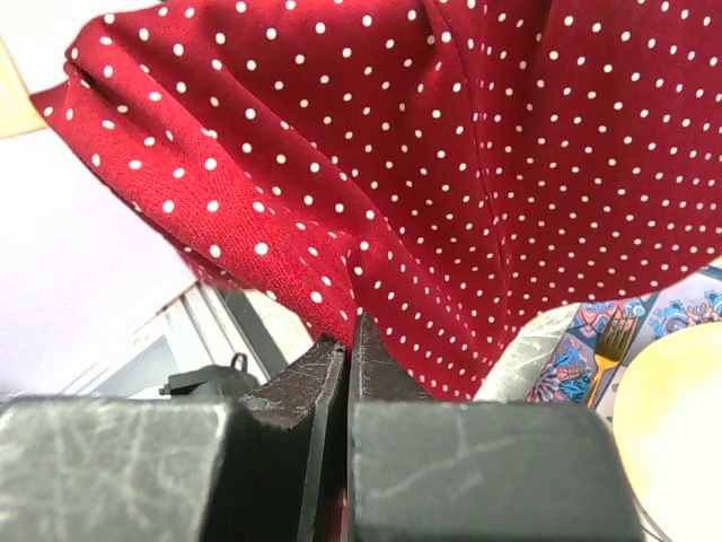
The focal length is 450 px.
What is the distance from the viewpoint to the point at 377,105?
169 mm

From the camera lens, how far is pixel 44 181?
0.469 metres

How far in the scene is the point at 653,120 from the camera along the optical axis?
0.184 meters

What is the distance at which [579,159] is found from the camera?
0.194 meters

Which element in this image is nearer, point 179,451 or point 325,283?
point 179,451

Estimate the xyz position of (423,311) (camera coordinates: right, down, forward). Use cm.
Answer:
(2.3, 1.8, 18.7)

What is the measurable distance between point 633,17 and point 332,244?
14.2 centimetres

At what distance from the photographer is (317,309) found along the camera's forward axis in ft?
0.397

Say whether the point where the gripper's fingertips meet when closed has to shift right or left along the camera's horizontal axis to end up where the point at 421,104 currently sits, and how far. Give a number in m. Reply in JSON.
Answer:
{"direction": "right", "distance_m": 0.025}

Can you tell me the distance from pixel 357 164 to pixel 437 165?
0.033 metres

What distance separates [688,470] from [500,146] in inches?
12.65

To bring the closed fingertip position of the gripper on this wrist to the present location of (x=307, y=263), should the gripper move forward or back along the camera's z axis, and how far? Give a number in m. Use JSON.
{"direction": "back", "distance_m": 0.022}

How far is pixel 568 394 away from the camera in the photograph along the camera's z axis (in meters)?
0.403

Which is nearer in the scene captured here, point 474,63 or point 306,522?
point 306,522

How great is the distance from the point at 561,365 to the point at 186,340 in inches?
18.43

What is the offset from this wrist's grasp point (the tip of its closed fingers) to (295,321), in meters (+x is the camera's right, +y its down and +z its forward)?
(-0.090, 0.048, 0.415)

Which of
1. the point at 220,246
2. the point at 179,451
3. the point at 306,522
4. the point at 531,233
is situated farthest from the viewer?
the point at 531,233

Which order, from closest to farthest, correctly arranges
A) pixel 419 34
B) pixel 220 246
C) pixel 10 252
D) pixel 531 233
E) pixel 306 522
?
pixel 306 522, pixel 220 246, pixel 419 34, pixel 531 233, pixel 10 252

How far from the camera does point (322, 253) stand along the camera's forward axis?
0.141 m

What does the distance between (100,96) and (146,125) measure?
0.016m

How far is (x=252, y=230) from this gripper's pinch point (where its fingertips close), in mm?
49

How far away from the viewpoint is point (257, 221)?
122 millimetres

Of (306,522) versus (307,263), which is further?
(307,263)

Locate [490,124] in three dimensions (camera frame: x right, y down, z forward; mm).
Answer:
(51, -61, 186)

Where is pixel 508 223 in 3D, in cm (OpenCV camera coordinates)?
(6.6, -2.2, 21.0)

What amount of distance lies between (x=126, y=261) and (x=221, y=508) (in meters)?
0.622

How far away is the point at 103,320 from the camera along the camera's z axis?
1.972 feet
